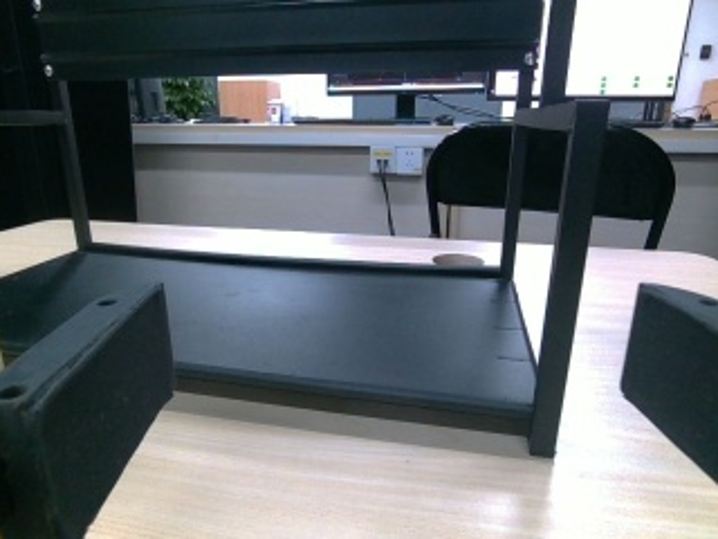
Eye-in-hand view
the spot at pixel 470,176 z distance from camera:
967 millimeters
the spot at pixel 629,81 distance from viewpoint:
1626 millimeters
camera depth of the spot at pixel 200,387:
248 millimeters
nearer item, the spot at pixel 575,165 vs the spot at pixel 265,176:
the spot at pixel 575,165
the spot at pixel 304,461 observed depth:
197 millimeters
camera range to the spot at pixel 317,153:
1624 millimeters
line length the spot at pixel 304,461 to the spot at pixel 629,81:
1838 millimeters
